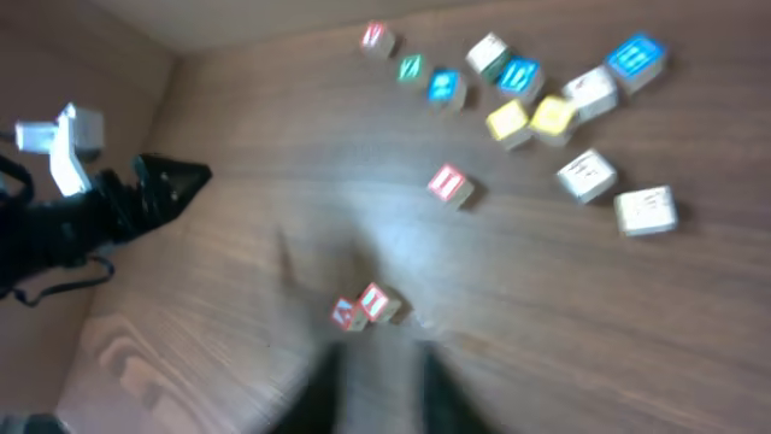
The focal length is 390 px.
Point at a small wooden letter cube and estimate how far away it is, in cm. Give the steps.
Pixel: (507, 119)
Endpoints: (500, 107), (520, 144)
Size in pixels = sqrt((520 - 500)**2 + (144 - 107)**2) = 42 px
Physical size ~ 4.2 cm
Depth = focal length * physical size / size in pixels = 390 * 4.2 / 42 = 39.0 cm
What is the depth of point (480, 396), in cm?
35.6
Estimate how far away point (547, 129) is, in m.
0.354
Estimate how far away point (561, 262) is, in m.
0.347
